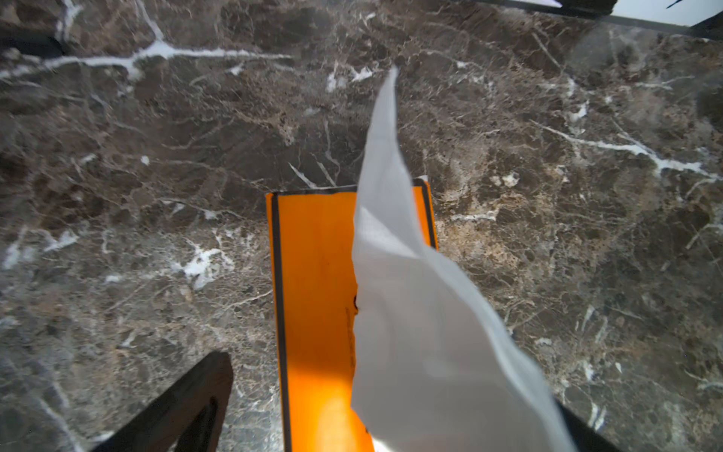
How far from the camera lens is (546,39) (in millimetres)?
259

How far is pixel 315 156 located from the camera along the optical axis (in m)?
0.207

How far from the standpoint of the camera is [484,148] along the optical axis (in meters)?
0.230

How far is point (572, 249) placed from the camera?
0.229m

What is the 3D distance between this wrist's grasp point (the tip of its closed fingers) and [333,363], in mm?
21

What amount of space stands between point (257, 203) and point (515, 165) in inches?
8.96

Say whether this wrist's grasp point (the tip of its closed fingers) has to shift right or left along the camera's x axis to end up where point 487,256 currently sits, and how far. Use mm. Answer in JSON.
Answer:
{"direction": "right", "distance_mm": 113}

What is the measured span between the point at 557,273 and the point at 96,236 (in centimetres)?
36.4

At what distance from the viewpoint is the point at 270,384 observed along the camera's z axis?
179 mm

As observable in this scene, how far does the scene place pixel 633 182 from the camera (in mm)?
249

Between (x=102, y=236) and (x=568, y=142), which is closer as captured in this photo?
(x=102, y=236)

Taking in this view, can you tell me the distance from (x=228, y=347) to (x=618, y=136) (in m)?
0.397

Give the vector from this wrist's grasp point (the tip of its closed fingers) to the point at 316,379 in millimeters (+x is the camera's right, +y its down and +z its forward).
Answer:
(-17, 15, 16)

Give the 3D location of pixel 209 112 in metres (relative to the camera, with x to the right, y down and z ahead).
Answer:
(-0.114, -0.078, 0.199)

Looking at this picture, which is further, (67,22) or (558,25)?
(558,25)

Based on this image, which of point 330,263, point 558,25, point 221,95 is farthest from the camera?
point 558,25

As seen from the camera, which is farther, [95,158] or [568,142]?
[568,142]

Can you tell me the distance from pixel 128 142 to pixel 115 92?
4.0cm

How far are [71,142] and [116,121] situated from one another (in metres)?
0.032

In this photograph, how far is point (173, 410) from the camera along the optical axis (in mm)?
64

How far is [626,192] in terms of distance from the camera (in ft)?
0.807

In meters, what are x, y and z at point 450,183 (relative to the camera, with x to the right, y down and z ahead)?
(0.083, -0.029, 0.221)

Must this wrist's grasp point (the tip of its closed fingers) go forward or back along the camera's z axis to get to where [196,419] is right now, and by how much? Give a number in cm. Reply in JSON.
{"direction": "back", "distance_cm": 1.9}

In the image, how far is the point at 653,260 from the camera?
0.786 ft

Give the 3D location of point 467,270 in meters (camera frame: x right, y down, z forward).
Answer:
(0.094, 0.040, 0.211)

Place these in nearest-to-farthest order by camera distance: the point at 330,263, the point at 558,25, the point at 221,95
the point at 330,263
the point at 221,95
the point at 558,25

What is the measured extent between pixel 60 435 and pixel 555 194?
0.406 m
